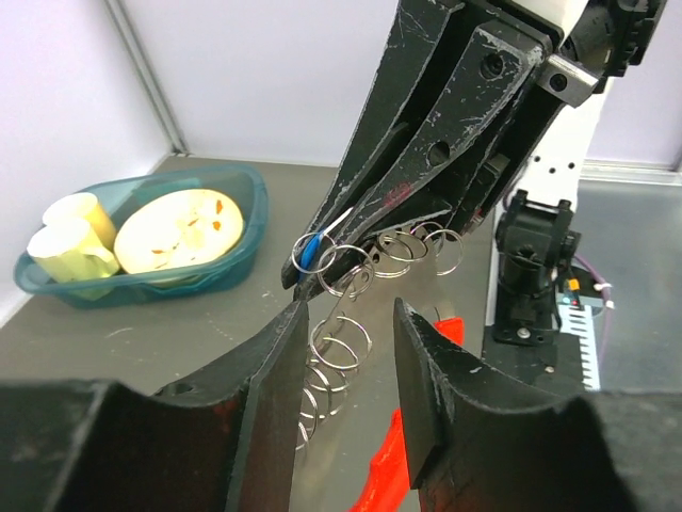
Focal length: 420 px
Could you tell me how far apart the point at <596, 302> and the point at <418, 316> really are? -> 519 millimeters.
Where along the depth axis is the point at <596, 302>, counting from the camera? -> 542 millimeters.
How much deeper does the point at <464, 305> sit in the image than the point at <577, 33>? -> 371 millimeters.
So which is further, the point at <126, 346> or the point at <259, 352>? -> The point at <126, 346>.
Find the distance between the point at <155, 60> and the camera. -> 840 millimeters.
